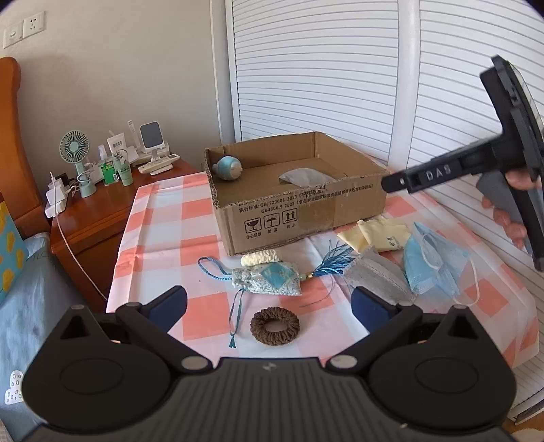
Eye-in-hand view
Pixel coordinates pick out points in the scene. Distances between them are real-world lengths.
Prompt: Point (237, 94) and point (293, 273): distance?
Response: 94.0 cm

Prompt: Need depth of point (236, 166) from the camera.
Response: 45.5 cm

Prompt: Which is nearer to us in this shot, point (293, 273) or point (384, 94)?
Response: point (293, 273)

Prompt: Going by depth from the camera, is point (237, 94) the nearer one relative to point (308, 314)? Yes or no?
Response: no

Prompt: How far apart, point to point, are point (236, 166) and point (384, 94)?
Response: 40.6 cm

Prompt: Work out how far point (275, 153) is from the camera's viewpoint.
Response: 52.9 cm

Prompt: Guess how far point (251, 165) is from the lens.
Response: 52.7 cm

